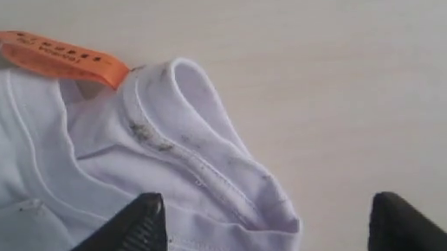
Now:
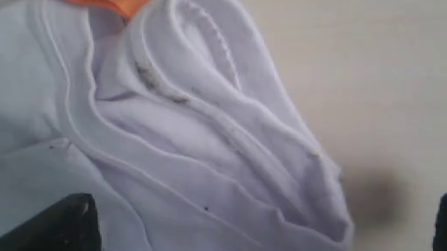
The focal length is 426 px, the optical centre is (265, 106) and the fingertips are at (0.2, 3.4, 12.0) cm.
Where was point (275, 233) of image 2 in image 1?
[237, 242]
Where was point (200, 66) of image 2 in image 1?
[195, 118]
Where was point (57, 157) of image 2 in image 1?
[27, 218]
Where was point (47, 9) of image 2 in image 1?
[11, 84]
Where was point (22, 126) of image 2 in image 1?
out of view
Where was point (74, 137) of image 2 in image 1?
[46, 197]
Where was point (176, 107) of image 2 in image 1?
[154, 155]
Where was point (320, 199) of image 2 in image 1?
[275, 207]
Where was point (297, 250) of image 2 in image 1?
[260, 250]
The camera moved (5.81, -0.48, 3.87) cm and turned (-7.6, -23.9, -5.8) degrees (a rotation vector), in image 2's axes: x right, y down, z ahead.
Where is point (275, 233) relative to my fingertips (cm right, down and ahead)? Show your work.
Same point in image 1: (237, 242)
Lens distortion: small
With the camera's turn undone = (237, 242) rotated by (7.6, 23.9, 5.8) degrees = (407, 193)
Shift in x = 407 - 275 = 132 px
Pixels from centre = 407 - 265 = 142 px
Depth = (focal length · move right - pixels from centre · move ahead) / shift = (426 · 5.81 - 142 · 3.87) / 132 = (2475.06 - 549.54) / 132 = 1925.52 / 132 = 14.6 cm
Right of the camera = (x - centre x) · depth / focal length = (275 - 265) · 14.6 / 426 = 0.3 cm
Down from the camera = (y - centre y) · depth / focal length = (233 - 106) · 14.6 / 426 = 4.4 cm
Offset = (right, down, depth) - fingertips = (0.3, 4.4, 14.6) - (0.2, 3.4, 12.0) = (0.1, 1.0, 2.6) cm
Would closing now pinch that exact spot? no
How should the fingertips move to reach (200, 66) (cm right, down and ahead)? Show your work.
Same point in image 1: (195, 118)
Lens distortion: small
With the camera's turn undone = (195, 118) rotated by (7.6, 23.9, 5.8) degrees = (378, 62)
Shift in x = 378 - 200 = 178 px
Pixels from centre = 378 - 265 = 113 px
Depth = (focal length · move right - pixels from centre · move ahead) / shift = (426 · 5.81 - 113 · 3.87) / 178 = (2475.06 - 437.31) / 178 = 2037.75 / 178 = 11.4 cm
Right of the camera = (x - centre x) · depth / focal length = (200 - 265) · 11.4 / 426 = -1.7 cm
Down from the camera = (y - centre y) · depth / focal length = (66 - 106) · 11.4 / 426 = -1.1 cm
Offset = (right, down, depth) - fingertips = (-1.7, -1.1, 11.4) - (0.2, 3.4, 12.0) = (-1.9, -4.5, -0.6) cm
Would closing now pinch that exact spot? no
